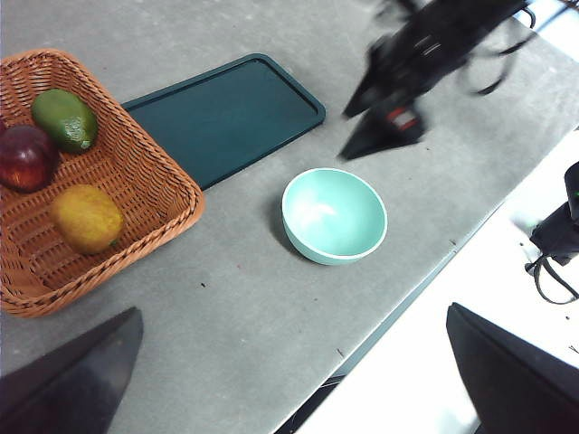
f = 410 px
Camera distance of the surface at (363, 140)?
Close to 45.6 centimetres.

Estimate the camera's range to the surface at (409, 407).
The depth is 41.1 centimetres.

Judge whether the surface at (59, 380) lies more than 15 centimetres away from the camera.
no

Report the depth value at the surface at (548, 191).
Around 62.0 centimetres.

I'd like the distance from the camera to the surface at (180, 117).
The surface at (180, 117) sits about 54.5 centimetres away.

